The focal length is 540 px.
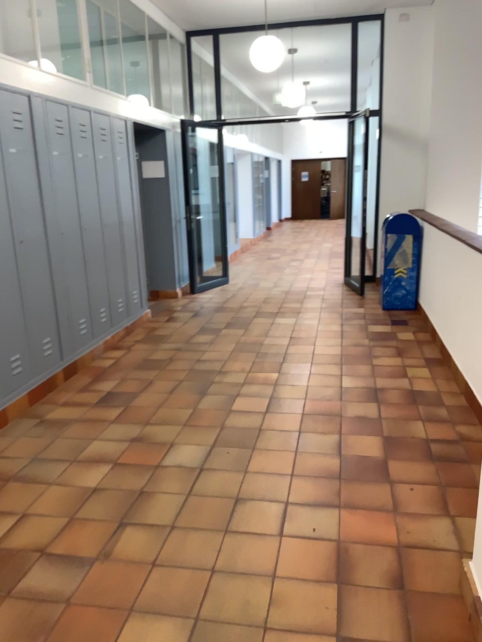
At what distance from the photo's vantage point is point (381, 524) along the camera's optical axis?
7.86ft

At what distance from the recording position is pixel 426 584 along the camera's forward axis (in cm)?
204

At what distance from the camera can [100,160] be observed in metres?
4.80

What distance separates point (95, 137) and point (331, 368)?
2847mm

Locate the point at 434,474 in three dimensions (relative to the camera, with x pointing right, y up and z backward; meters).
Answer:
(1.01, -0.83, -2.79)

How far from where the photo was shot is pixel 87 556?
2242mm

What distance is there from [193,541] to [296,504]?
1.77 ft

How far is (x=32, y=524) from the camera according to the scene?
2.47 metres

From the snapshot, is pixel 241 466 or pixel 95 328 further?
pixel 95 328

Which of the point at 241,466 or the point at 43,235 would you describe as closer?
the point at 241,466

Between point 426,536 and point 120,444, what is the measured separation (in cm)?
177

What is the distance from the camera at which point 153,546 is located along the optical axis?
229cm

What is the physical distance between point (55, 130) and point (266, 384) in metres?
2.50

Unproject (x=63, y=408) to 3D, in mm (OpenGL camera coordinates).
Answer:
(-1231, -660, -3740)

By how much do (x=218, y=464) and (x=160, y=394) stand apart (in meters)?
1.13

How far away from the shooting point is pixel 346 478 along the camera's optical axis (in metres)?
2.77

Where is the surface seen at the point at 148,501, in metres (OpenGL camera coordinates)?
(-0.45, -0.92, -2.62)

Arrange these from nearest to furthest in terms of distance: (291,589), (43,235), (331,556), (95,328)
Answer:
1. (291,589)
2. (331,556)
3. (43,235)
4. (95,328)

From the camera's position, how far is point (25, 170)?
12.2 feet

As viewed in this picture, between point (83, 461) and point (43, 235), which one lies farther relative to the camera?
point (43, 235)

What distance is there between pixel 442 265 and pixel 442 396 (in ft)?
4.69

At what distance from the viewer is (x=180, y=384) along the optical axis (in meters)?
4.14

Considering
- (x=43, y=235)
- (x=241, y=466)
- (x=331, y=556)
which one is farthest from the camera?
(x=43, y=235)
